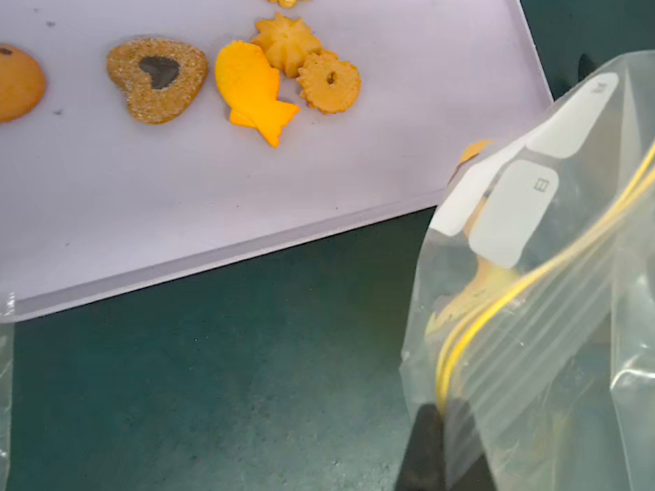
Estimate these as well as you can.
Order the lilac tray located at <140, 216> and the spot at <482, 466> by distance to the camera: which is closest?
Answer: In this photo, of the lilac tray located at <140, 216> and the spot at <482, 466>, the one closer to the camera is the spot at <482, 466>.
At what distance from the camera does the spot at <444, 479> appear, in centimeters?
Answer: Relative to the camera, the spot at <444, 479> sits at a depth of 7.8 centimeters.
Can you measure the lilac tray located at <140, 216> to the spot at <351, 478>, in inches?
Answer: distance from the lilac tray located at <140, 216> to the spot at <351, 478> is roughly 7.1 inches
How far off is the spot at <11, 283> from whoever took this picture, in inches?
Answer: The distance between the lens and the spot at <11, 283> is 11.0 inches.
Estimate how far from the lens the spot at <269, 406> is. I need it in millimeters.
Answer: Looking through the camera, the spot at <269, 406> is about 290 millimeters away.
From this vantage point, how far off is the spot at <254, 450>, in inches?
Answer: Looking through the camera, the spot at <254, 450> is about 11.3 inches away.
